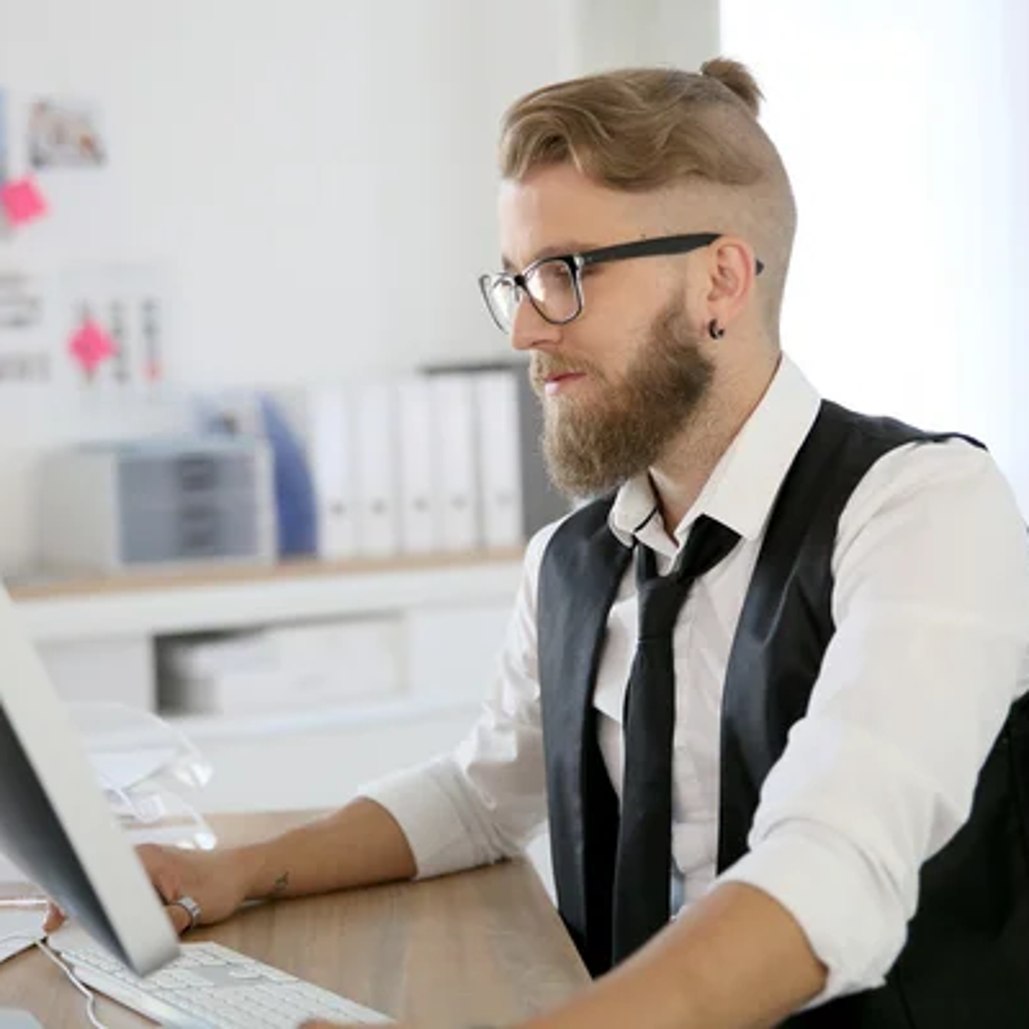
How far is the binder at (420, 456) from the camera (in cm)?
332.2
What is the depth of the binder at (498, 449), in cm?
335.7
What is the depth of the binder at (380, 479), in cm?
330.3
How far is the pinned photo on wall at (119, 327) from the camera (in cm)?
343.8
